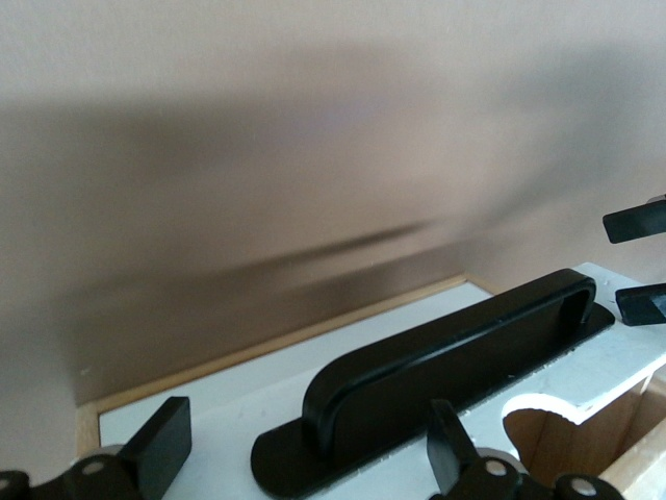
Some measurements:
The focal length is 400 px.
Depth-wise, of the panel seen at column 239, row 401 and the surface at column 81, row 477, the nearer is the surface at column 81, row 477.
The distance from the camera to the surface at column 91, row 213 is 211 mm.
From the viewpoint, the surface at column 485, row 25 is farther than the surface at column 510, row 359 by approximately 99 mm.
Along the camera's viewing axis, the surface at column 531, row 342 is 210 mm out.
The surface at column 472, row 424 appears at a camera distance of 175 mm.
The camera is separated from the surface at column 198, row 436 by 187 mm.
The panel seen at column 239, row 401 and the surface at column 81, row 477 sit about 127 mm from each other.
